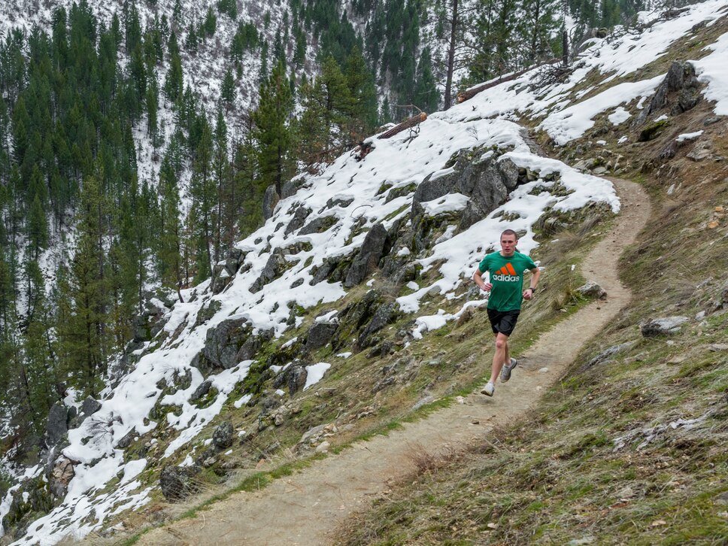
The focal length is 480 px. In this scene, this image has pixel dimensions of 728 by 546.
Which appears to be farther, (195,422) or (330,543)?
(195,422)

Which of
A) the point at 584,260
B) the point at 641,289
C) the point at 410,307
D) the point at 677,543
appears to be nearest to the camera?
the point at 677,543

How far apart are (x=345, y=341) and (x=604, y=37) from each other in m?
34.0

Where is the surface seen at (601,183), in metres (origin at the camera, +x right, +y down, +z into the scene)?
(7.51, -2.84, 15.19)

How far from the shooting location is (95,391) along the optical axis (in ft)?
114

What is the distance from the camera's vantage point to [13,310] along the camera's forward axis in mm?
75420

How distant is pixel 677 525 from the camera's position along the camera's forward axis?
2.60 m

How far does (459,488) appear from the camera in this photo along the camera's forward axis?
15.0 ft

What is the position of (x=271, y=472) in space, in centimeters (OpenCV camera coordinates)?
(-121, 259, 614)

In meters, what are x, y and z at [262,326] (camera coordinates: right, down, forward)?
(-4.16, 2.18, 19.42)

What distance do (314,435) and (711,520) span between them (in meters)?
7.01

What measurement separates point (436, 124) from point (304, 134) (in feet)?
43.1

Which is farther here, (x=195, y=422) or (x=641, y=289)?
(x=195, y=422)

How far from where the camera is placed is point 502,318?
7009 mm

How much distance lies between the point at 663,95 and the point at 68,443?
2977 centimetres

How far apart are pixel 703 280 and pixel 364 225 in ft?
48.9

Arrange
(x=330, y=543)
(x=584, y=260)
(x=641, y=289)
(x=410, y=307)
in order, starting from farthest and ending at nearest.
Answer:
(x=410, y=307) → (x=584, y=260) → (x=641, y=289) → (x=330, y=543)

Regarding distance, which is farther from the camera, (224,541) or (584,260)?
(584,260)

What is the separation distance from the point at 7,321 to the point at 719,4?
303 feet

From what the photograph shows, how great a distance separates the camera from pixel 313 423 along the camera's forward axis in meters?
10.8

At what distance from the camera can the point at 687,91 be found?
53.7 feet

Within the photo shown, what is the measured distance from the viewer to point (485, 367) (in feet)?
27.9

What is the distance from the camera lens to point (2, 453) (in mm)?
48933
